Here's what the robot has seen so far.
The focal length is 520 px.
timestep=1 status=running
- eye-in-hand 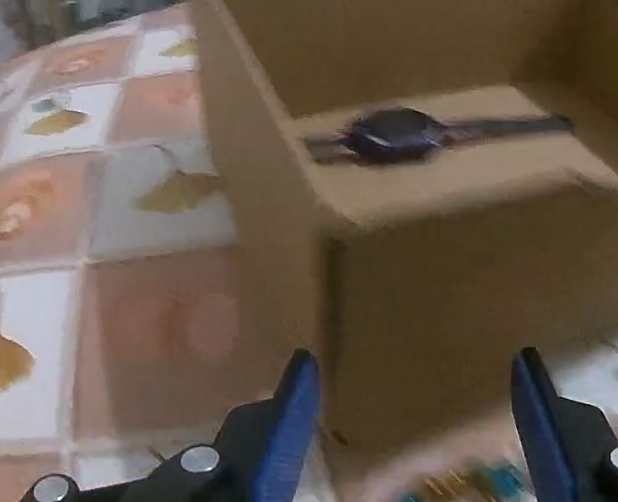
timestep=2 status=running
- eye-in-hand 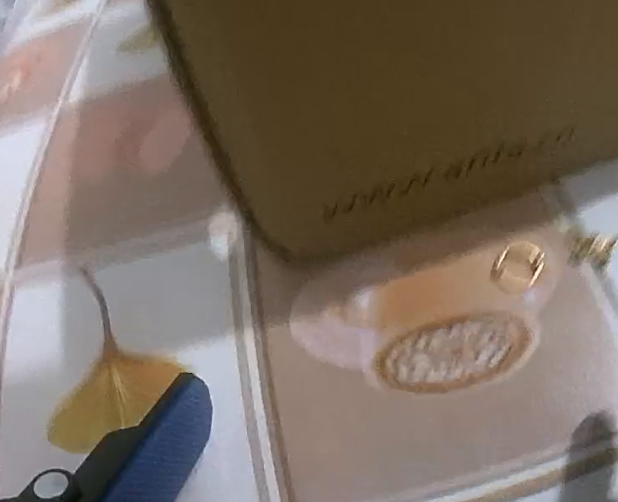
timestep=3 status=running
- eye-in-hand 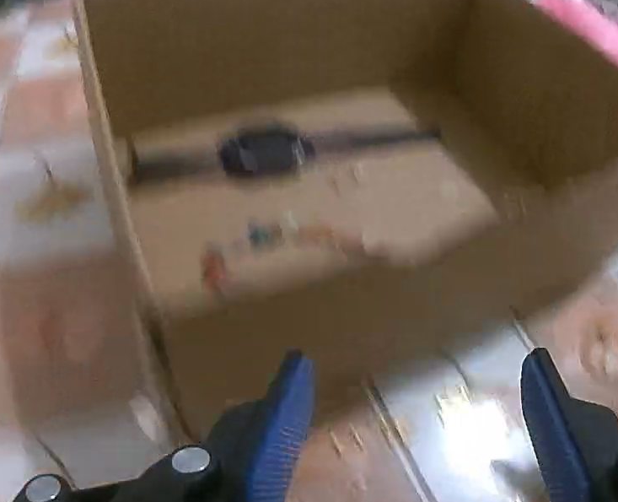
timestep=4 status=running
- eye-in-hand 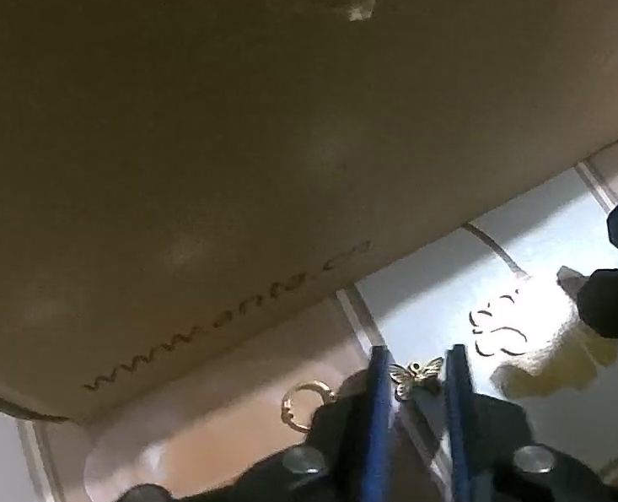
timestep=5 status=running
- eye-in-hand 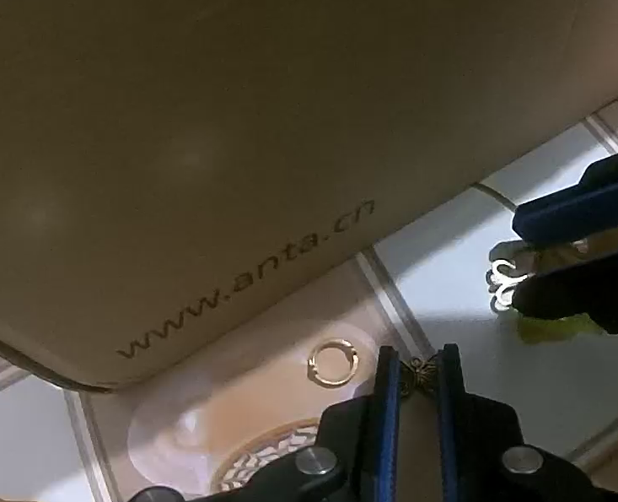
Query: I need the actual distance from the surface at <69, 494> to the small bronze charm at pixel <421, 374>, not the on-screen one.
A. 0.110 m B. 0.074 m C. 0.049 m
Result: A. 0.110 m
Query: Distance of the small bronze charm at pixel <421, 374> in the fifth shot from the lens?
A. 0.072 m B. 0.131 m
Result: B. 0.131 m
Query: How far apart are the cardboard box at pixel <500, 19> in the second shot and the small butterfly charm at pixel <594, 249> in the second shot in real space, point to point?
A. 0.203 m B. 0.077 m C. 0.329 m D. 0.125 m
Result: B. 0.077 m
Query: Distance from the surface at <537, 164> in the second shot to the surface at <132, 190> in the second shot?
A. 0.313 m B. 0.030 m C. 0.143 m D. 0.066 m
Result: C. 0.143 m
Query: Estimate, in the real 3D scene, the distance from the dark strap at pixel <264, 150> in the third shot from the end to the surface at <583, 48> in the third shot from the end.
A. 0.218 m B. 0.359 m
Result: A. 0.218 m
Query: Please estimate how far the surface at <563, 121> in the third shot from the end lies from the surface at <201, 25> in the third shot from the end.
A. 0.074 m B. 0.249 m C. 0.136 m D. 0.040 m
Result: B. 0.249 m
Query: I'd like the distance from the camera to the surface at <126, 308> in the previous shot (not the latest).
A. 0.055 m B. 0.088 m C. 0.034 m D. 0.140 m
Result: B. 0.088 m
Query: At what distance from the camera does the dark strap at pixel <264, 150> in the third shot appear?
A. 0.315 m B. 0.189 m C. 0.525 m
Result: A. 0.315 m
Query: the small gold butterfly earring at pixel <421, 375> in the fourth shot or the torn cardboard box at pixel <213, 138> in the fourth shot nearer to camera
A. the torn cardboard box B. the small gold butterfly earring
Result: A. the torn cardboard box
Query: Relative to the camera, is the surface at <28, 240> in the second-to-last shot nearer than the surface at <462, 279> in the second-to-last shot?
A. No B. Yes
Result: B. Yes
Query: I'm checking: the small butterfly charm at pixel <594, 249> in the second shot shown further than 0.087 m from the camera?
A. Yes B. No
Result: A. Yes
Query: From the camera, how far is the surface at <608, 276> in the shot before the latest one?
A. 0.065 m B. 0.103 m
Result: B. 0.103 m
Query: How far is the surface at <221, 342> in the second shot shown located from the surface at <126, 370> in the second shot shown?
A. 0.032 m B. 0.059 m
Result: A. 0.032 m
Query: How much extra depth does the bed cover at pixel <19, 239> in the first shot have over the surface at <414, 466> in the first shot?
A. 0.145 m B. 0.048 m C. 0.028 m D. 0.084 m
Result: D. 0.084 m
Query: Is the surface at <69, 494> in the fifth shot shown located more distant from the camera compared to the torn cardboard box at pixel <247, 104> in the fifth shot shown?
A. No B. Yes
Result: B. Yes
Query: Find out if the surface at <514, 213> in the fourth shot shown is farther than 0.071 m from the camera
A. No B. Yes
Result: B. Yes
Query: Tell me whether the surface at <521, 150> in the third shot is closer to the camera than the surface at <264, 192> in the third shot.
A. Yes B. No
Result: B. No
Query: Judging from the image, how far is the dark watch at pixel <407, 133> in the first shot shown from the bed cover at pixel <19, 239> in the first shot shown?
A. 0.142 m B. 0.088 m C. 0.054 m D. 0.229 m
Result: D. 0.229 m
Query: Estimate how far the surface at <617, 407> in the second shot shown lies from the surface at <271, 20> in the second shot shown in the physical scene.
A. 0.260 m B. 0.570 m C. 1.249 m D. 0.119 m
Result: D. 0.119 m
